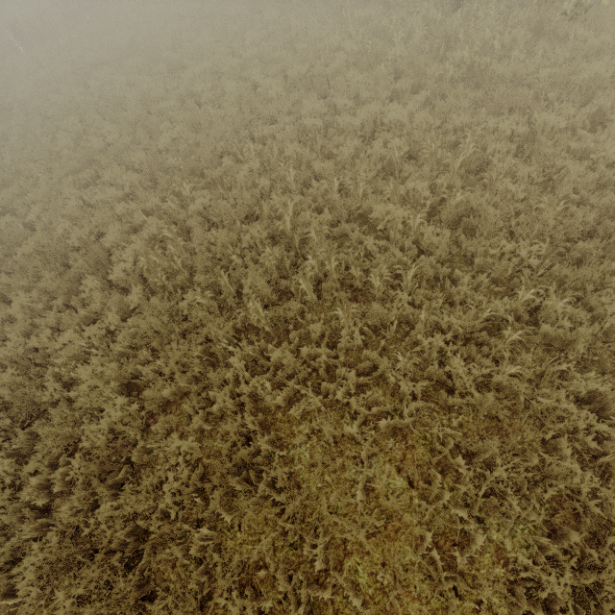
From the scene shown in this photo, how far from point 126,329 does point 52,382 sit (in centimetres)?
142

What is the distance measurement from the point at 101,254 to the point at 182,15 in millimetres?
16163

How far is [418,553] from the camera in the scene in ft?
10.7

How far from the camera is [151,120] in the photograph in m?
10.1

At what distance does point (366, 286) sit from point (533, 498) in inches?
135

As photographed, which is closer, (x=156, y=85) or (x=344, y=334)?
(x=344, y=334)

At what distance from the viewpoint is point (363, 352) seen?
4430mm

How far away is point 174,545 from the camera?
13.0 ft

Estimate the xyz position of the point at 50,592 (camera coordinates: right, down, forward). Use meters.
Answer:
(-3.36, 3.72, 4.02)

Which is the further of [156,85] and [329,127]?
[156,85]

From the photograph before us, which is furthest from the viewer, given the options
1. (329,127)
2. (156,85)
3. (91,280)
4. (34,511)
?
(156,85)

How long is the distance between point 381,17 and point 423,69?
3235 millimetres

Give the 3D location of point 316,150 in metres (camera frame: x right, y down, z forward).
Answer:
(0.21, -3.62, 7.08)

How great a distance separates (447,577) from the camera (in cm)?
323

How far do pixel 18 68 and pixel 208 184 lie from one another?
2160 centimetres

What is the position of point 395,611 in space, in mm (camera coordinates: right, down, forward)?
(913, 3157, 3191)

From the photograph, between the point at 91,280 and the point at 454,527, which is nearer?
the point at 454,527

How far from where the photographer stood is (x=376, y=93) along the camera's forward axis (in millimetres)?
7820

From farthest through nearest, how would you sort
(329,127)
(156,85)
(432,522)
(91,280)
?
(156,85)
(329,127)
(91,280)
(432,522)

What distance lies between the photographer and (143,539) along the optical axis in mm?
4086

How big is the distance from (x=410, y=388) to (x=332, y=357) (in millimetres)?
1262

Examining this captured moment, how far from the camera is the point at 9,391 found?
5117 mm

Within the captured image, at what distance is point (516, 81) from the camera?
6.72 meters
